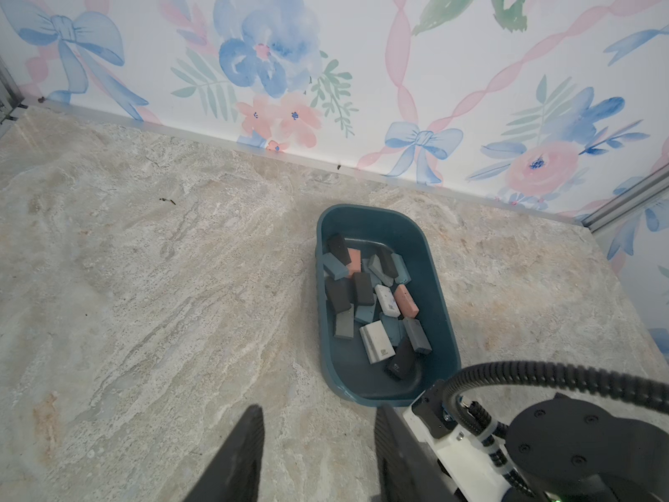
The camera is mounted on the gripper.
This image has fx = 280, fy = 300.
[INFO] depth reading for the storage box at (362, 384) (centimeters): 34.4
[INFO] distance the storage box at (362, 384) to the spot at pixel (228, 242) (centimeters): 25.0
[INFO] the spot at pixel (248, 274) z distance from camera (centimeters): 37.5
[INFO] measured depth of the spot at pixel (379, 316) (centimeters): 39.4
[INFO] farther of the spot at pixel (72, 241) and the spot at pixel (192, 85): spot at pixel (192, 85)
